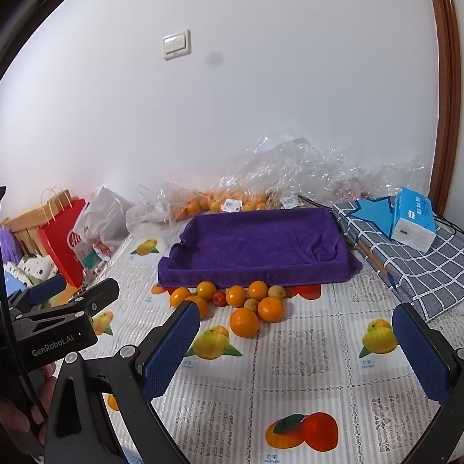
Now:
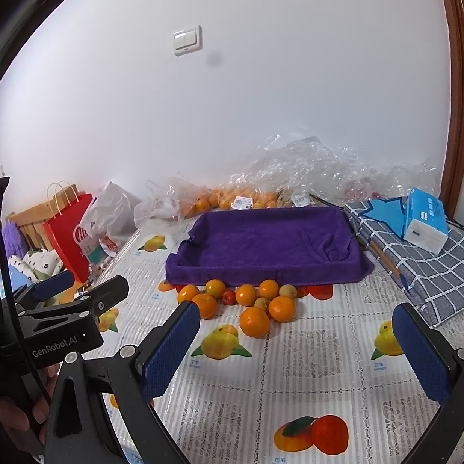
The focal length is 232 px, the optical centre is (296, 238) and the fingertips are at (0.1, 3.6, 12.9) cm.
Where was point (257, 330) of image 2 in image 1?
[247, 330]
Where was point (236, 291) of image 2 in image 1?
[227, 293]
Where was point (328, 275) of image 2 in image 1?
[316, 276]
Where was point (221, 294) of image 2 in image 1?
[212, 296]
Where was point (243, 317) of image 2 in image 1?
[233, 318]
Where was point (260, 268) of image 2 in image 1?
[250, 269]
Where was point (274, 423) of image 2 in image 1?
[265, 421]
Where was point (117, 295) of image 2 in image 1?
[109, 296]
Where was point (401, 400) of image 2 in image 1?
[390, 397]
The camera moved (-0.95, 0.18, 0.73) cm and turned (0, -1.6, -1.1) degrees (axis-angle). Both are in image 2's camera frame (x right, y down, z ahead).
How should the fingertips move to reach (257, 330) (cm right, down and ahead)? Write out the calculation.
Same point in image 1: (247, 330)
Lens distortion: small
With the camera's turn undone = (247, 330) rotated by (0, 1.6, 1.1) degrees = (252, 329)
Shift in x = 252 - 257 = -5 px, too small to triangulate
Estimated depth ≈ 29.3 cm
Right of the camera ≈ -5.2 cm
Down from the camera ≈ 12.5 cm
Offset = (right, down, depth) - fingertips = (-5.2, 12.5, 29.3) - (0.1, 3.6, 12.9) = (-5.3, 8.9, 16.4) cm
Between the fingers? no
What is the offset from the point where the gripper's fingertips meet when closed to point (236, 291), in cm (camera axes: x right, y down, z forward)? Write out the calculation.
Same point in image 1: (227, 293)
Lens distortion: small
With the camera's turn undone = (227, 293) rotated by (0, 1.6, 1.1) degrees = (233, 291)
Shift in x = 233 - 236 = -3 px, too small to triangulate
Estimated depth ≈ 35.3 cm
Right of the camera ≈ -9.4 cm
Down from the camera ≈ 8.5 cm
Offset = (right, down, depth) - fingertips = (-9.4, 8.5, 35.3) - (0.1, 3.6, 12.9) = (-9.5, 4.9, 22.4) cm
Between the fingers? no
